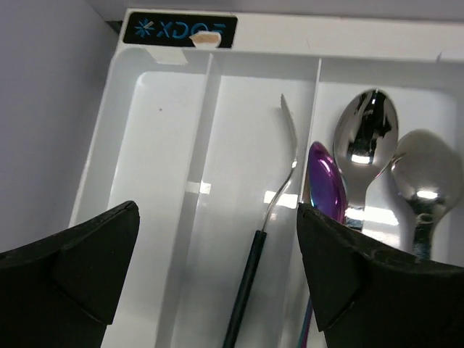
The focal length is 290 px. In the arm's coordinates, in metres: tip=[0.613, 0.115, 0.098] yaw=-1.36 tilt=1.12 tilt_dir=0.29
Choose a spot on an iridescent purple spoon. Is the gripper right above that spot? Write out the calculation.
Iridescent purple spoon: at (324, 188)
Going straight down, the gripper lands at: (235, 219)
Offset right in the image ≈ 0.063 m
Offset up in the image ≈ 0.019 m
Image right, in the arm's axes = (cos(yaw), sin(yaw)) = (cos(-1.36), sin(-1.36)) = (0.209, -0.978)
Image up, in the arm's axes = (-sin(yaw), cos(yaw)) = (0.978, 0.209)
Move = offset right * image right + offset up * image up = 0.063 * (0.209, -0.978) + 0.019 * (0.978, 0.209) = (0.032, -0.058) m
Goal = tip + move = (0.613, 0.115) + (0.032, -0.058) = (0.645, 0.057) m
Distance to move = sqrt(0.032^2 + (-0.058)^2) = 0.066 m
Lined up (within 0.02 m)? 0.066 >= 0.02, so no
